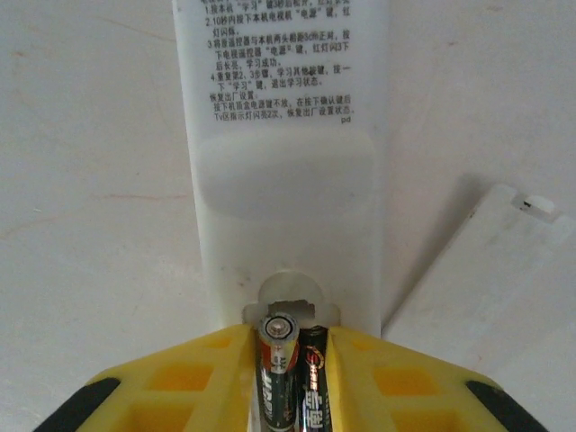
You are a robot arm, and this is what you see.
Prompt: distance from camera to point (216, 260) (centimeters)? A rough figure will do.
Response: That's 9 centimeters.

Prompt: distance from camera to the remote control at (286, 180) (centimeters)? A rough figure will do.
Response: That's 8 centimeters.

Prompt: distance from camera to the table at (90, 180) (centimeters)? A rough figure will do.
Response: That's 11 centimeters.

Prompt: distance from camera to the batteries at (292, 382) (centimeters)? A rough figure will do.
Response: That's 9 centimeters.

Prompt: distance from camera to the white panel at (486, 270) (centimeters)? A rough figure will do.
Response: That's 10 centimeters.

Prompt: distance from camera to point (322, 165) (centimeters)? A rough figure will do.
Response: That's 8 centimeters.

